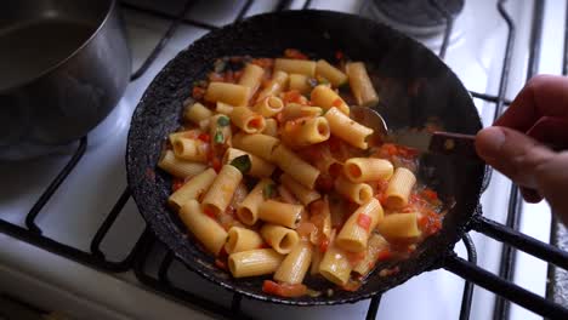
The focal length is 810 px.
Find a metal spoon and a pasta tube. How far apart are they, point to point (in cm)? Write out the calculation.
Metal spoon: at (416, 136), depth ≈ 60.0 cm
Pasta tube: at (254, 262), depth ≈ 55.6 cm
Offset across the image ≈ 14.8 cm
Depth offset = 60.0 - 55.6 = 4.4 cm
Distance = √(offset across the image² + depth offset²) = √(14.8² + 4.4²) = 15.4 cm
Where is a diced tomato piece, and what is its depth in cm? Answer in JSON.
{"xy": [284, 289], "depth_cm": 54.9}
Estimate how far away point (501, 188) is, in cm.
62.0
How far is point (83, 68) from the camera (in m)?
0.56
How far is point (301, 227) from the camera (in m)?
0.59
